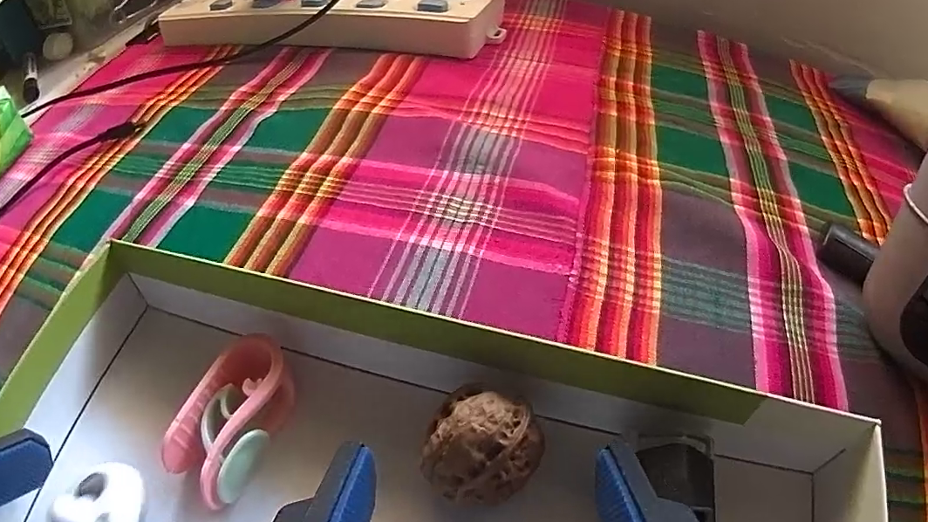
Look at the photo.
Is the walnut too wide to fit between gripper fingers opened all the way to 40 mm?
=> No
quick depth q: does the walnut need to go farther from the cam or closer to the cam to get to the power strip?
=> Farther
quick one: in the image, would the walnut go down or up to get to the power strip?
=> Up
